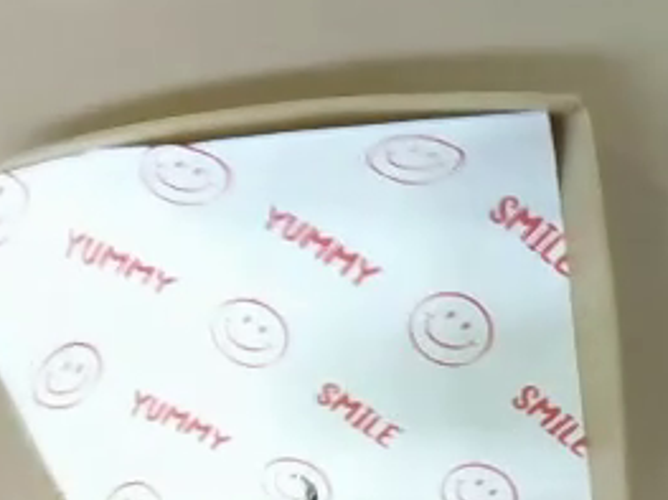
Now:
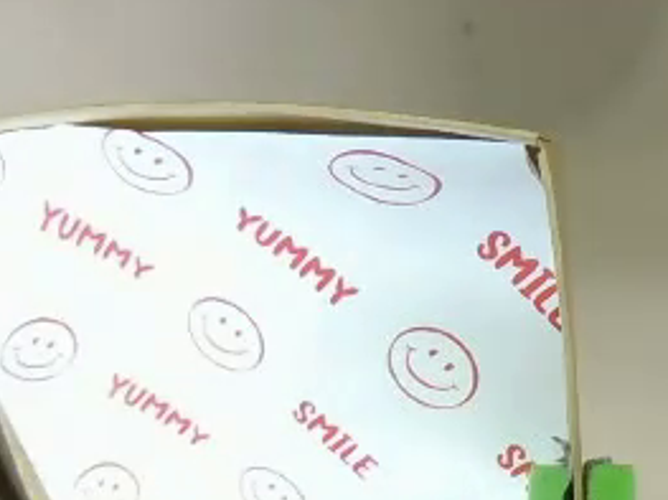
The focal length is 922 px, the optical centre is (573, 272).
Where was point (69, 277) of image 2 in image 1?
moved
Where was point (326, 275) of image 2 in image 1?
moved
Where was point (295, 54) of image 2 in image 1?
out of view
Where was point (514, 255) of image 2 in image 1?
moved
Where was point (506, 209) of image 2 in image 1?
moved
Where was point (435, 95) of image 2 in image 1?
out of view
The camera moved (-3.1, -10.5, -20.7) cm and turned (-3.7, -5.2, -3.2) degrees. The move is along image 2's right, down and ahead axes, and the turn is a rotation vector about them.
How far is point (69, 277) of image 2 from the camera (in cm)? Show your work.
Match in image 1: it moved, so can't triangulate
Depth: about 15.9 cm
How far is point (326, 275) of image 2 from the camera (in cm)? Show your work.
Match in image 1: it moved, so can't triangulate
Depth: about 14.7 cm
